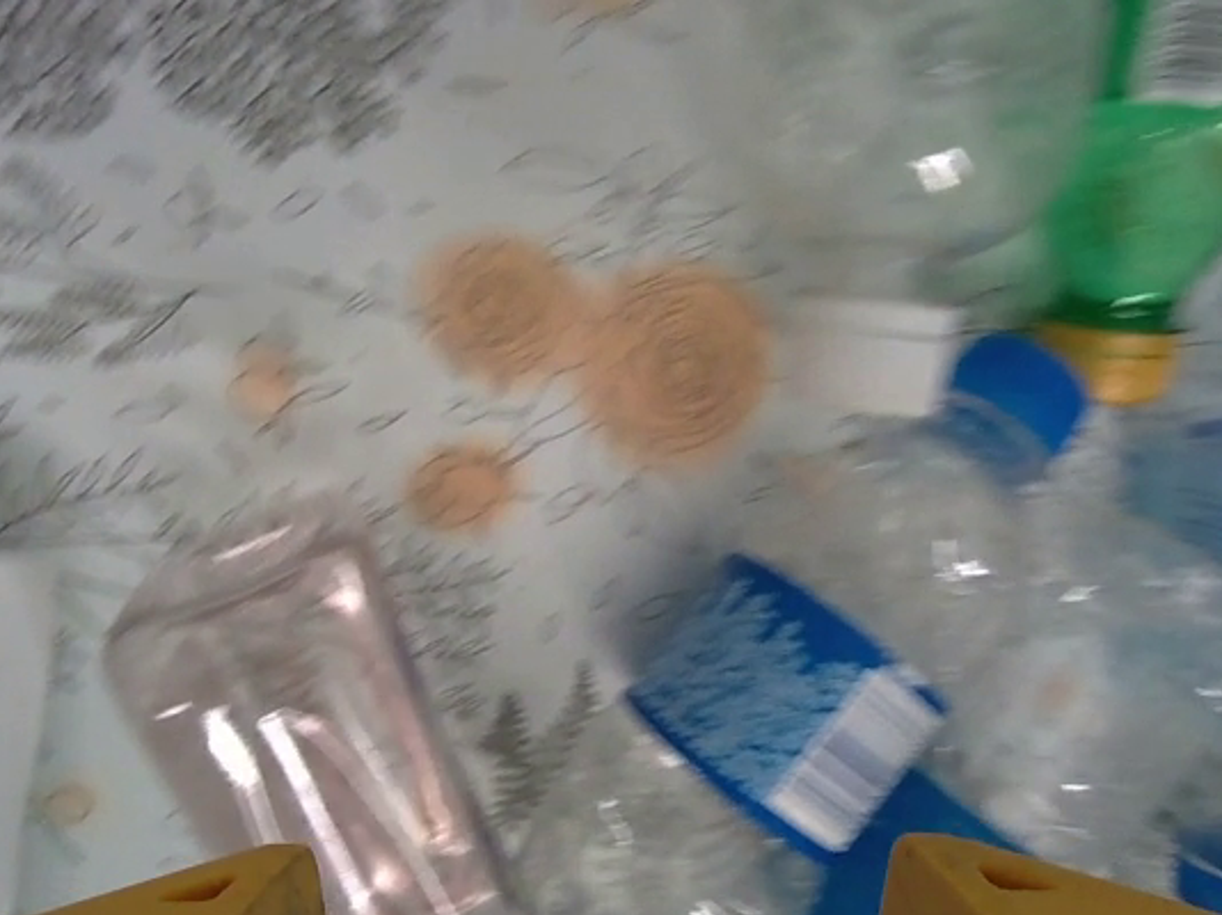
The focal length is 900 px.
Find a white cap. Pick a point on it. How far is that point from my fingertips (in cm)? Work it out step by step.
Where the fingertips would meet: at (603, 884), depth: about 9.3 cm
White cap: at (861, 355), depth: about 16.9 cm
Forward = object depth - fingertip depth = 16.9 - 9.3 = 7.6 cm
Right of the fingertips: about 5.0 cm
Down from the fingertips: about -7.1 cm
Distance = sqrt(forward^2 + right^2 + down^2) = sqrt(7.6^2 + 5.0^2 + (-7.1)^2) = 11.5 cm
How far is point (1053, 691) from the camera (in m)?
0.22
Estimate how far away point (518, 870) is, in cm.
22.5
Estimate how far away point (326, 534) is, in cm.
19.2
